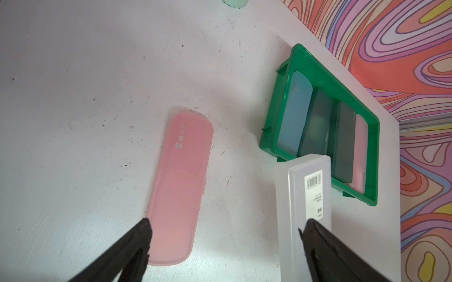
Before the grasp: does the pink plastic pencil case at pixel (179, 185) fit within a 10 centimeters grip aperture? yes
